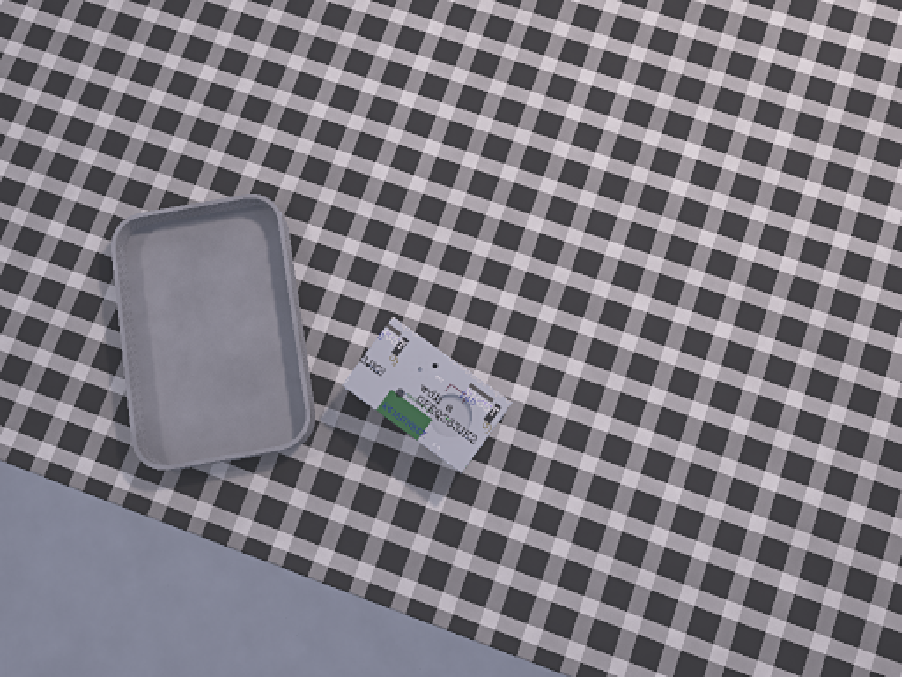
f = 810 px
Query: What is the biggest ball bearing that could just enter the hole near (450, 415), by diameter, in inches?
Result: about 1.5 inches
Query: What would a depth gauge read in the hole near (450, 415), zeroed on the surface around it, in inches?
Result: about 0.2 inches
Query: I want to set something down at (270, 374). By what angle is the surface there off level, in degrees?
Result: about 0°
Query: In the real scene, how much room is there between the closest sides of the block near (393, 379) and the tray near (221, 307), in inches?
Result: about 1.4 inches
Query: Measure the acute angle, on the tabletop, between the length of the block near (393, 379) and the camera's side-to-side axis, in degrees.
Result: about 36°
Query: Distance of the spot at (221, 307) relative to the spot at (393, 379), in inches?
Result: about 7.6 inches
